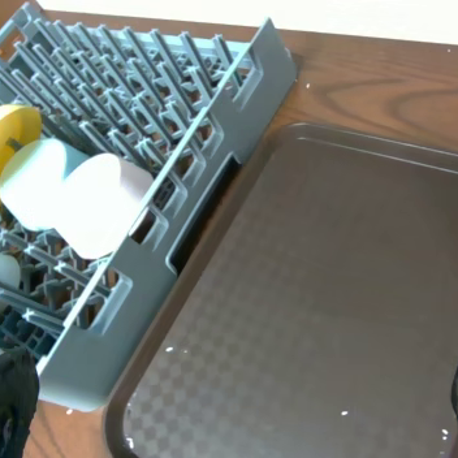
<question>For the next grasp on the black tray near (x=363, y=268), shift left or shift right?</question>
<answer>Right</answer>
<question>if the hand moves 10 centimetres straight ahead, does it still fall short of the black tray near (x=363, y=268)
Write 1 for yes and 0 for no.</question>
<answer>1</answer>
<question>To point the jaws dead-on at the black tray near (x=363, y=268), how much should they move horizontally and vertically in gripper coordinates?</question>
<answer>11.7 centimetres to the right and 12.8 centimetres down</answer>
